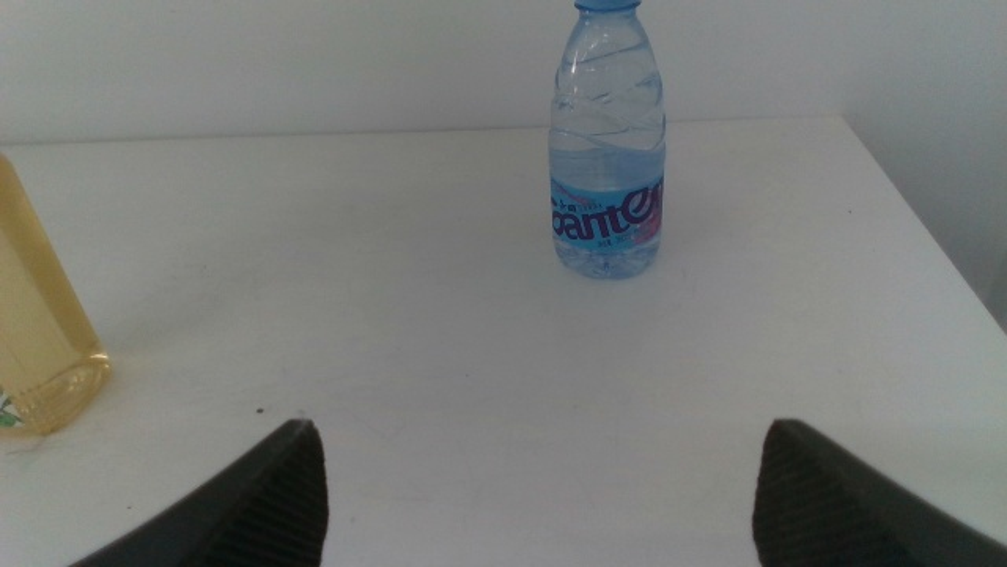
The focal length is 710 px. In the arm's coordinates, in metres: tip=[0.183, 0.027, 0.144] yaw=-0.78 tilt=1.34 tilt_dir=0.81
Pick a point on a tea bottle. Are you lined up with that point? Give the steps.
Tea bottle: pixel (38, 315)
Where the gripper would land, going straight down: below the image
Error right in the image ≈ -0.230 m
Error up in the image ≈ 0.187 m
Image right, in the arm's axes = (cos(yaw), sin(yaw)) = (cos(-0.78), sin(-0.78)) = (0.711, -0.703)
Image up, in the arm's axes = (-sin(yaw), cos(yaw)) = (0.703, 0.711)
Move = error right × image right + error up × image up = -0.230 × (0.711, -0.703) + 0.187 × (0.703, 0.711) = (-0.032, 0.295) m
Target = tip + move = (0.183, 0.027) + (-0.032, 0.295) = (0.151, 0.322) m
Distance to move = √((-0.032)² + 0.295²) = 0.297 m
Lined up (within 0.02 m)? 0.297 ≥ 0.02, so no
